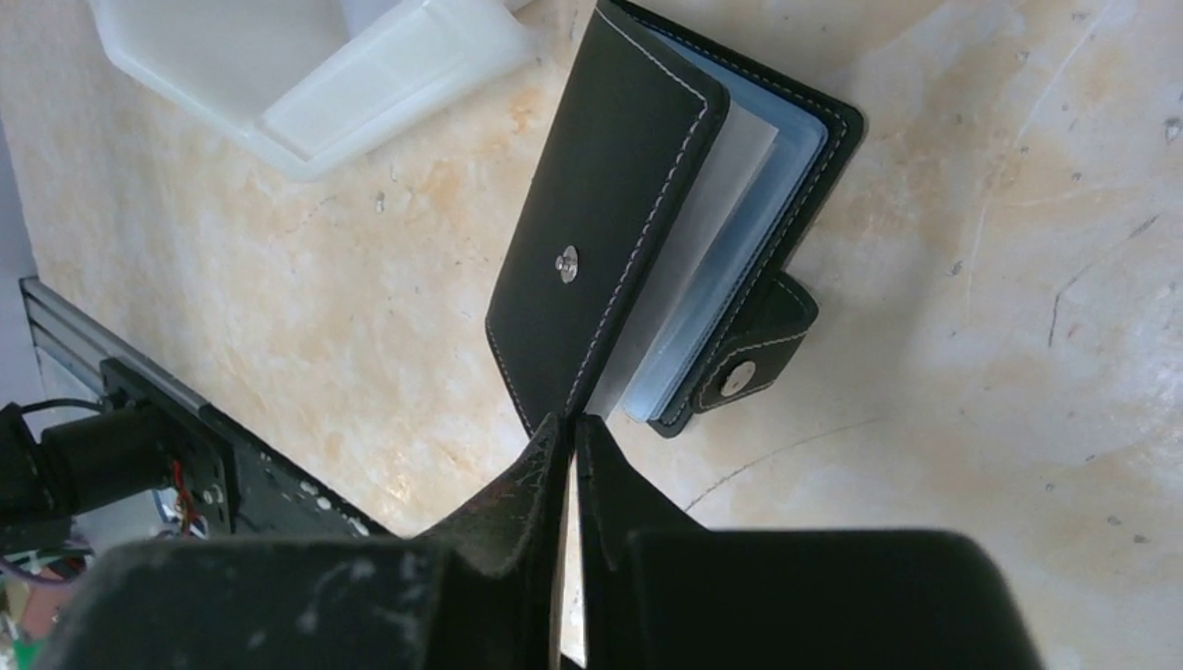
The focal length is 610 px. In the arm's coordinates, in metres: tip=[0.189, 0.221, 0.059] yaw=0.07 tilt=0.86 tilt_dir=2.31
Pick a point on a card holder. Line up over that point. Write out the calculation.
Card holder: pixel (642, 108)
Where the gripper would land: (669, 376)
Offset right in the picture ≈ 0.017 m, ignoring height (the point only appears left of the landing spot because of the viewpoint)
Offset up in the picture ≈ 0.072 m
Picture right, in the arm's axes = (cos(yaw), sin(yaw)) = (cos(0.07), sin(0.07)) = (0.998, 0.070)
Picture up, in the arm's axes = (-sin(yaw), cos(yaw)) = (-0.070, 0.998)
Move = offset right × picture right + offset up × picture up = 0.017 × (0.998, 0.070) + 0.072 × (-0.070, 0.998) = (0.012, 0.073) m
Goal = tip + move = (0.189, 0.221) + (0.012, 0.073) = (0.201, 0.294) m
Length of the move = √(0.012² + 0.073²) = 0.074 m
Lined up before the move (within 0.02 m)? 0.074 ≥ 0.02, so no
